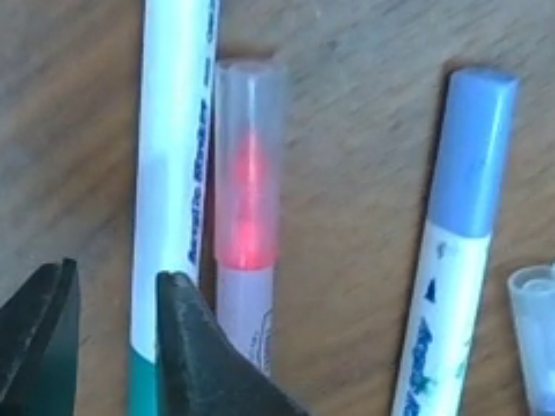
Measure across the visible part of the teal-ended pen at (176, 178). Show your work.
Actual size ≈ 1.3 cm
Endpoints: (136, 175), (208, 181)
Size in pixels = √((208 - 136)² + (181 - 175)²) = 72 px
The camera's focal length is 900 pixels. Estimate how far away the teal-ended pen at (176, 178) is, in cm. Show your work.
Depth = focal length · actual size / size in pixels = 900 · 1.3 / 72 = 16.2 cm
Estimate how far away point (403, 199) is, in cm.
17.8
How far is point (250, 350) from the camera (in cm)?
17.6
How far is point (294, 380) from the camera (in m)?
0.190
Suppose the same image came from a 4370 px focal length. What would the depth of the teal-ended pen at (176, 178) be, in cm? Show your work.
Depth = focal length · actual size / size in pixels = 4370 · 1.3 / 72 = 78.9 cm
